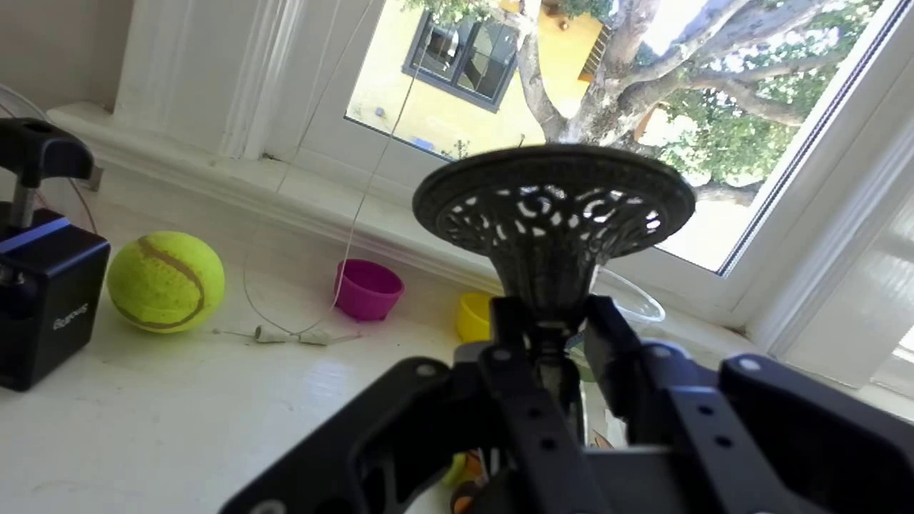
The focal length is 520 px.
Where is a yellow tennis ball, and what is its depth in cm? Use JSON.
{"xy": [166, 281], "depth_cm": 30.4}
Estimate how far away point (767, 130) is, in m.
0.61
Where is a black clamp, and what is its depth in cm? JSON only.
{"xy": [46, 300], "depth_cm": 23.8}
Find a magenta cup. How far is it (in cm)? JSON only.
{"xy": [368, 290], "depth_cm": 47.5}
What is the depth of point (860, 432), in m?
0.10
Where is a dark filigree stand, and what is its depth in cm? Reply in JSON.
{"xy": [550, 265], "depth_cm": 14.8}
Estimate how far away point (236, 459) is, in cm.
27.0
